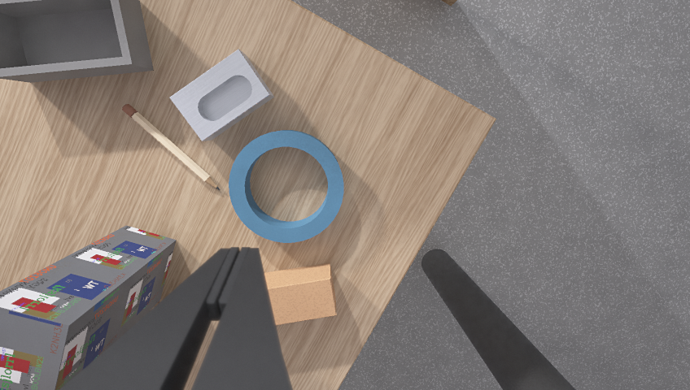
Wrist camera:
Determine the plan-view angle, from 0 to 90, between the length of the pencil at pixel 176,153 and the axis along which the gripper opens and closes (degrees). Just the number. 45
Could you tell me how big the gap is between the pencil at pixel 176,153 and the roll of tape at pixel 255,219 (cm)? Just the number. 1.4
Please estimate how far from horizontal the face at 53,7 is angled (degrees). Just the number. 90
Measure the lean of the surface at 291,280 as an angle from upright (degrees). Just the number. 1
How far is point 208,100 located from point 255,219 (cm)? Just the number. 11.4
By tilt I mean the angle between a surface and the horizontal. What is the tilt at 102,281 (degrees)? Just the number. 90
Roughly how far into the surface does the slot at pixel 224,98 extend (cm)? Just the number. 1.2
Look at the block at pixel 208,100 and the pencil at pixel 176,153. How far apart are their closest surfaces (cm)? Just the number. 2.6
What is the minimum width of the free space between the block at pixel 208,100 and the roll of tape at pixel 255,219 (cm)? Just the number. 2.3
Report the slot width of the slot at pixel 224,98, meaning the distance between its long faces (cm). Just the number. 2.2
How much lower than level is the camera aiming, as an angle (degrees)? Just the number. 78
